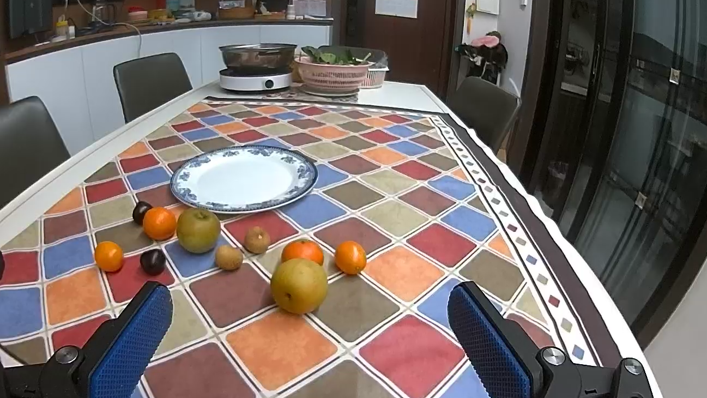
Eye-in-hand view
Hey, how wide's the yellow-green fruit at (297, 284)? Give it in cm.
About 4.8cm, judging by the image.
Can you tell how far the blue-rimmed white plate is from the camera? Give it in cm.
50.1cm or so.
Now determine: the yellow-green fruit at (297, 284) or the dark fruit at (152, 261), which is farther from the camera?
Farther: the dark fruit
